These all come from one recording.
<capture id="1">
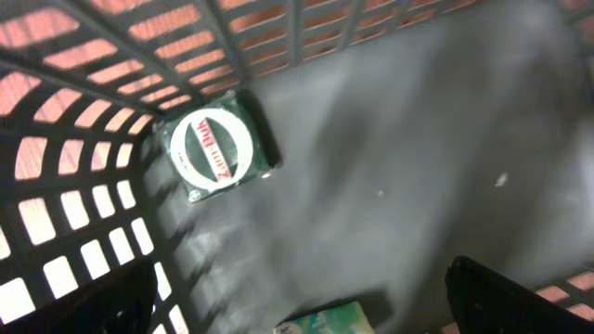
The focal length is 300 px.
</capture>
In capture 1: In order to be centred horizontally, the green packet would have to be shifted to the right.
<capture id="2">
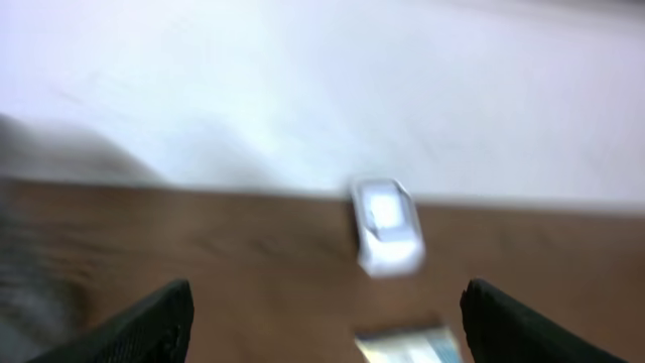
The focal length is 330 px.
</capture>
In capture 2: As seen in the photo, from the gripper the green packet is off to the right.
